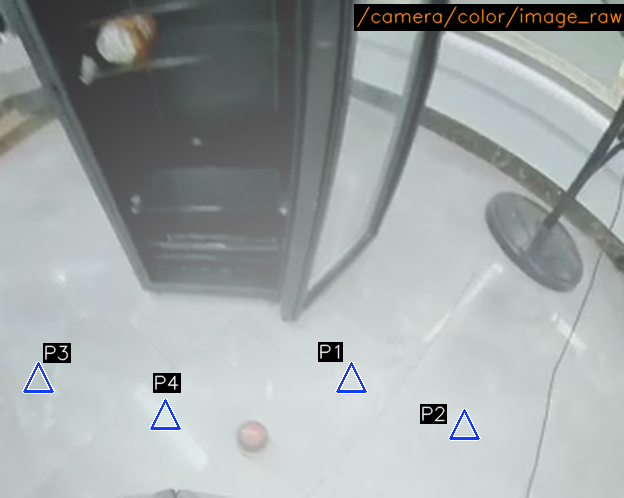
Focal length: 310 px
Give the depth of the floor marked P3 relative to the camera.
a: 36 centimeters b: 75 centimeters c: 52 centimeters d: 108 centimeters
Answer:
c
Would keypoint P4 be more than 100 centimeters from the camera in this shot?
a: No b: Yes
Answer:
a
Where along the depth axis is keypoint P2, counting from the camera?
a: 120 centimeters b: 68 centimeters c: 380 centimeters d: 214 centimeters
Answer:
b
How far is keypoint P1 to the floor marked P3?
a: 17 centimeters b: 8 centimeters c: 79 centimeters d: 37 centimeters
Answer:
c
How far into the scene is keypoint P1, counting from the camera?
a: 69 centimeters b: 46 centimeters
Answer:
a
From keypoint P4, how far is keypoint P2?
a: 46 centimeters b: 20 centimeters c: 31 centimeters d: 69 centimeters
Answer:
d
